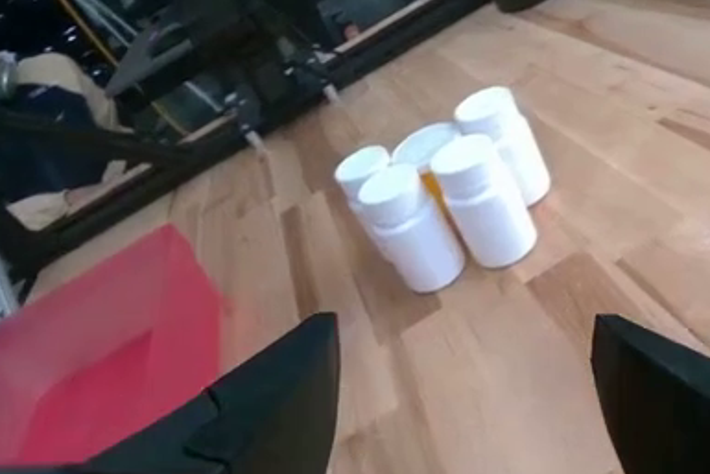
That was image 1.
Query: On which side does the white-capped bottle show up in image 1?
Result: right
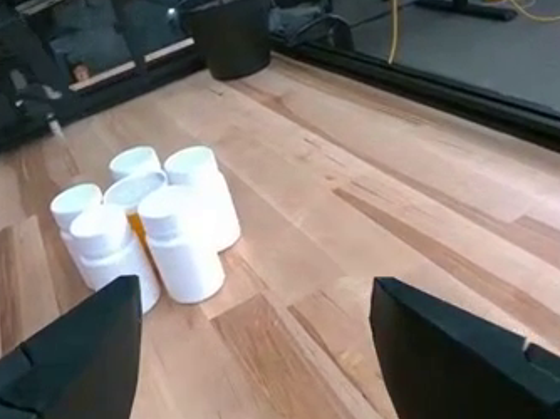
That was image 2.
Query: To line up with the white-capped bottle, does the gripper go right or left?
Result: left
